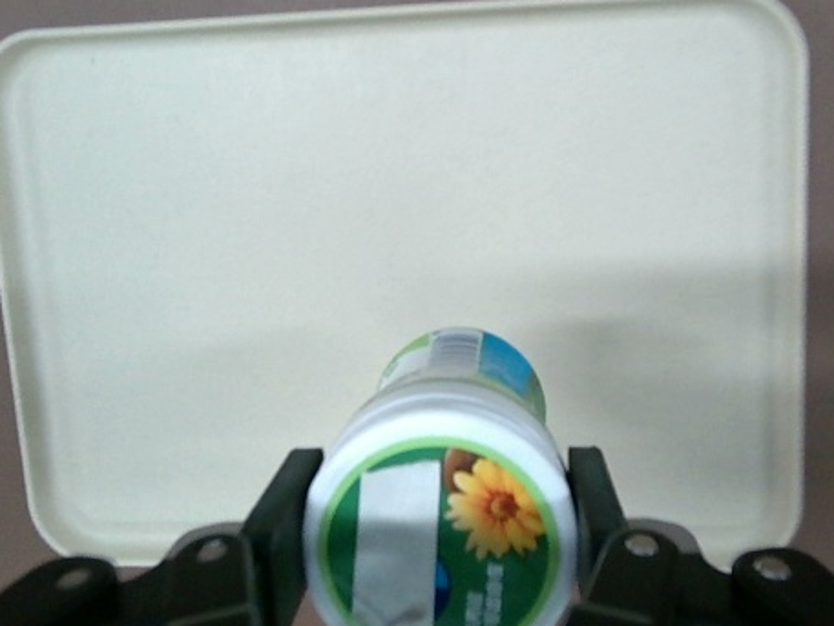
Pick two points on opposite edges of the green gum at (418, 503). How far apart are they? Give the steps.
Real size ≈ 4.9 cm
Edge pixels: (306, 513), (569, 490)
Size in the image = √((569 − 306)² + (513 − 490)²) = 264 px
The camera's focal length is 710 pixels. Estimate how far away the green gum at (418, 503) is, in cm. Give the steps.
Depth = focal length × real size ÷ size in the image = 710 × 4.9 ÷ 264 = 13.2 cm
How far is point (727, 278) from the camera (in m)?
0.322
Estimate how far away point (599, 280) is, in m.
0.327
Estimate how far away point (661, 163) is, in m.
0.318
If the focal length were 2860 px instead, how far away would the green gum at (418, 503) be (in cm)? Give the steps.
Depth = focal length × real size ÷ size in the image = 2860 × 4.9 ÷ 264 = 53.1 cm
